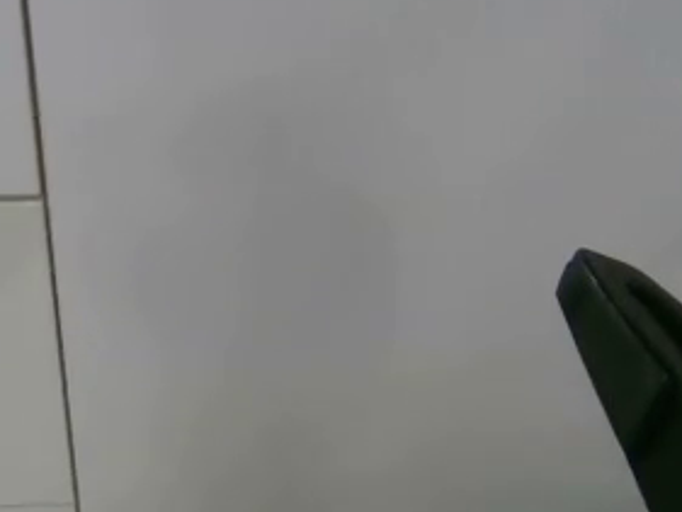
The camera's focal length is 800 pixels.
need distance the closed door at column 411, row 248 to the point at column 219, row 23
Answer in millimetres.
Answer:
139 mm
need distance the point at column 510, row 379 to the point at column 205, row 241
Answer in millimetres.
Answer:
194 mm
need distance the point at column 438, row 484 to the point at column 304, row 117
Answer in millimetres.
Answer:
270 mm
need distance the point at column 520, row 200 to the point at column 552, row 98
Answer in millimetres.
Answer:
48 mm
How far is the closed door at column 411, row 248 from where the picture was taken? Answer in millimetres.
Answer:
377 mm
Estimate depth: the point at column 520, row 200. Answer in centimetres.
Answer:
37.3 cm
